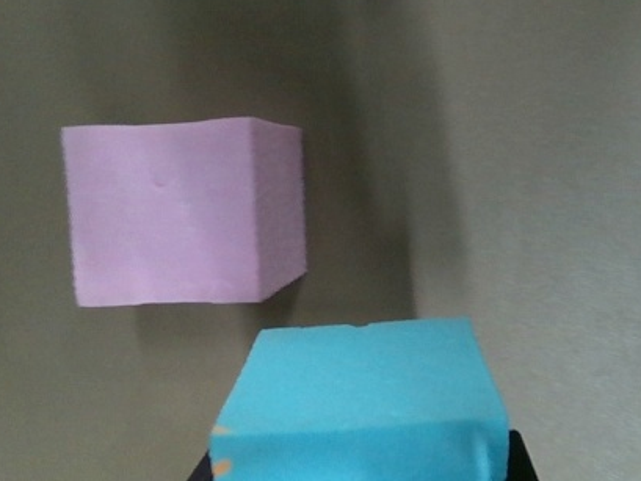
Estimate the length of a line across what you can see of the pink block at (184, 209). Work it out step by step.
Real span ≈ 5.6 cm
Edges: (180, 122), (190, 303)
Span in pixels = √((190 − 180)² + (303 − 122)²) = 181 px
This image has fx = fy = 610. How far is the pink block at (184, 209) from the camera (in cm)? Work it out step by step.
Depth = focal length × real span ÷ span in pixels = 610 × 5.6 ÷ 181 = 18.9 cm
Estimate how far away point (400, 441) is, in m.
0.118
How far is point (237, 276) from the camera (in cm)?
18.9
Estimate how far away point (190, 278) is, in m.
0.190
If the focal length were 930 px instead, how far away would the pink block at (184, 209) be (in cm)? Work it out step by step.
Depth = focal length × real span ÷ span in pixels = 930 × 5.6 ÷ 181 = 28.8 cm
